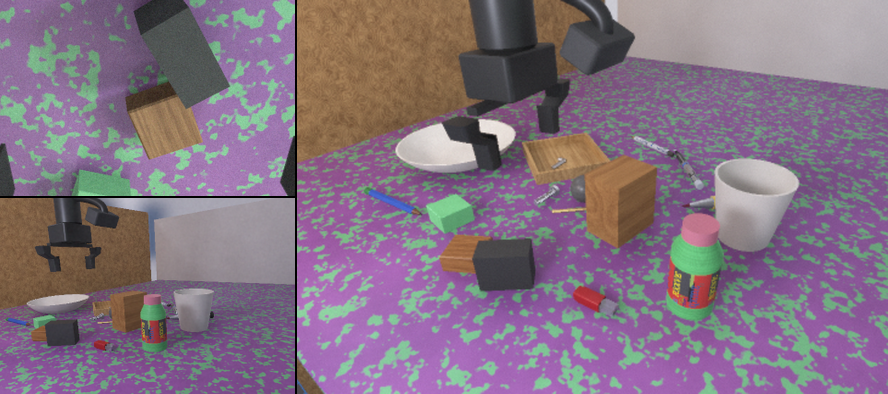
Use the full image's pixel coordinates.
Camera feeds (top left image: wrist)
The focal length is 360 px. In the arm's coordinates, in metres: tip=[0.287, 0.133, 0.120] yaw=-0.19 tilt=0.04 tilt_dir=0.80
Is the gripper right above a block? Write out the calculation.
Block: pixel (180, 48)
Spot straight below the gripper: (120, 14)
Error right in the picture ≈ 0.030 m
Error up in the picture ≈ -0.006 m
Picture right, in the arm's axes = (cos(yaw), sin(yaw)) = (cos(-0.19), sin(-0.19)) = (0.982, -0.189)
Picture up, in the arm's axes = (-sin(yaw), cos(yaw)) = (0.189, 0.982)
Move = error right × picture right + error up × picture up = 0.030 × (0.982, -0.189) + (-0.006) × (0.189, 0.982) = (0.028, -0.012) m
Target = tip + move = (0.287, 0.133) + (0.028, -0.012) = (0.315, 0.121) m
Length of the move = √(0.028² + (-0.012)²) = 0.030 m
Lined up (within 0.02 m)? 0.030 ≥ 0.02, so no
